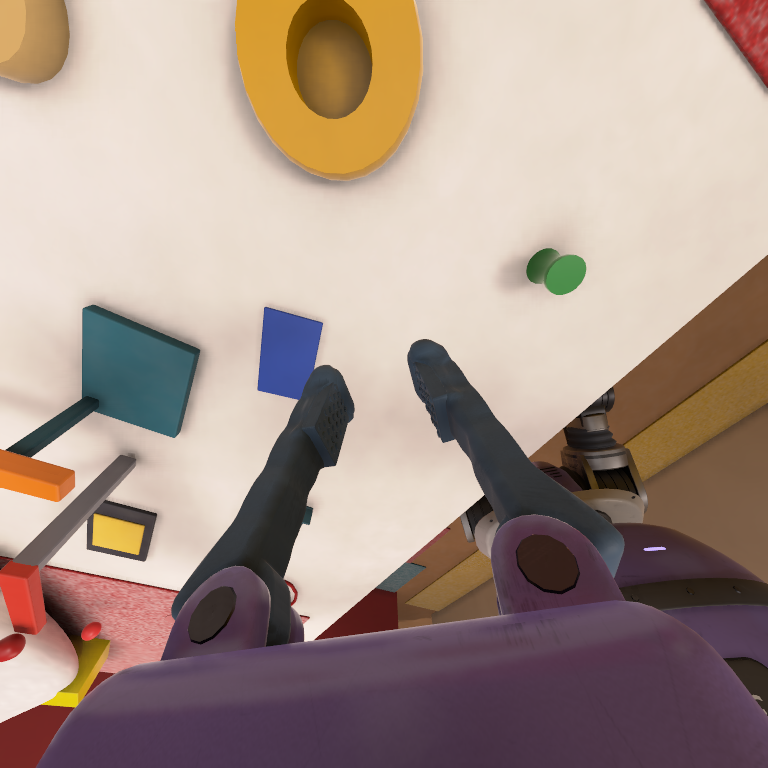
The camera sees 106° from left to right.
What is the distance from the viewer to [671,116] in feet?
0.617

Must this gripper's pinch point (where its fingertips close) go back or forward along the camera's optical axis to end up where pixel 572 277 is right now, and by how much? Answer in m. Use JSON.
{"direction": "forward", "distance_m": 0.074}

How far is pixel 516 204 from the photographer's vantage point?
213 millimetres

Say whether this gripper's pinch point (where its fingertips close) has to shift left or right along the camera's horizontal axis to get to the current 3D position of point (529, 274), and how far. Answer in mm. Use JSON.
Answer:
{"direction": "right", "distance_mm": 123}

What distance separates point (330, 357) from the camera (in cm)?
28.0

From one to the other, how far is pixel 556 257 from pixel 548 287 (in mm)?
24

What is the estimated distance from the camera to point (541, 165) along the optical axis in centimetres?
20.1

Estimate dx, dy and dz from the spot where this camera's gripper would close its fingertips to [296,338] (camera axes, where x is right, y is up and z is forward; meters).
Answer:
(-0.079, 0.040, 0.130)

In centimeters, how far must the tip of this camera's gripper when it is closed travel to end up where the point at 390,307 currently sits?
13.6

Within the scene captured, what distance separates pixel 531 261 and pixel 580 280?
4.1cm

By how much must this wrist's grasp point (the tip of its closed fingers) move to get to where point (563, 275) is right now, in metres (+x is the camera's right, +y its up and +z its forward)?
(0.133, 0.077, 0.073)

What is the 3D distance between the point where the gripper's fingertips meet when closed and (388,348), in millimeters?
144

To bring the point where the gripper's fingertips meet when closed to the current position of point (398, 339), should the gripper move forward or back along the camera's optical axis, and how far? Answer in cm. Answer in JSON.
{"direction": "forward", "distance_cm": 13.5}

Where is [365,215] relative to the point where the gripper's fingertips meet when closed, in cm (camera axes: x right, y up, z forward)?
(-1.2, 12.5, 8.0)

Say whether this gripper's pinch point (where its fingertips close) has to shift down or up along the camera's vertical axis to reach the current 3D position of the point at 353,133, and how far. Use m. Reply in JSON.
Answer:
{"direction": "up", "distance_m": 0.149}

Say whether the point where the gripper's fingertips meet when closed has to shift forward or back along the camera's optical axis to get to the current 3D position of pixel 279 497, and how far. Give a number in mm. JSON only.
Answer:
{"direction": "back", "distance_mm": 53}

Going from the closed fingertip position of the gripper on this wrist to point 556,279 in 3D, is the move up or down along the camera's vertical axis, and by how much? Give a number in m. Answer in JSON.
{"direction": "up", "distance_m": 0.075}

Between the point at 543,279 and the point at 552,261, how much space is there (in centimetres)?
1.5

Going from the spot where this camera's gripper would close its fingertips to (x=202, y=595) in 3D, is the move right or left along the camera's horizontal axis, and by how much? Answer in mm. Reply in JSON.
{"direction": "left", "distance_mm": 36}

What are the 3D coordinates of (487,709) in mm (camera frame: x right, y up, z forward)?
(11, -34, 30)
